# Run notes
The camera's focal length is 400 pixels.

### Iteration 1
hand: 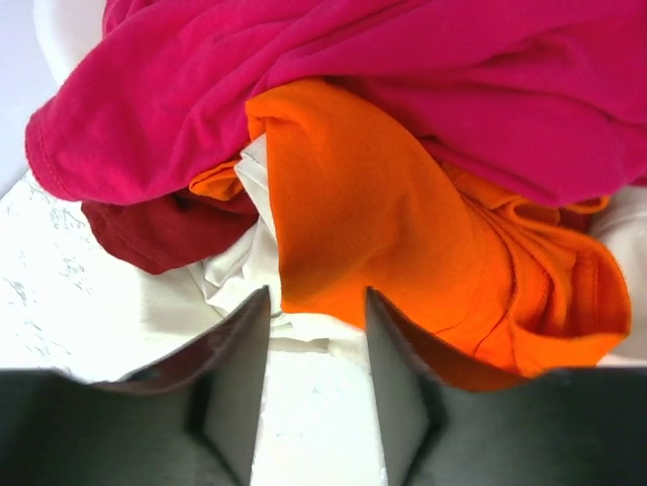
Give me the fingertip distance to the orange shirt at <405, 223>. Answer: 43 mm

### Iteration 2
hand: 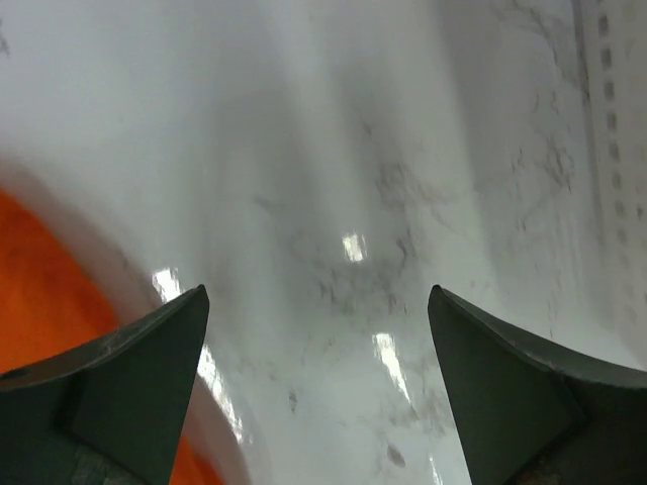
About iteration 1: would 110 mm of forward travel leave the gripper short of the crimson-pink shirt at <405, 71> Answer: no
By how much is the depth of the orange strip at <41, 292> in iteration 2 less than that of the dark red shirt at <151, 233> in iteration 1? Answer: 32 mm
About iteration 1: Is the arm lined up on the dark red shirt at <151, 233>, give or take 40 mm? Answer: no
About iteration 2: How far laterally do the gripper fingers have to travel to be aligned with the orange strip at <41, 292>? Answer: 104 mm to the left
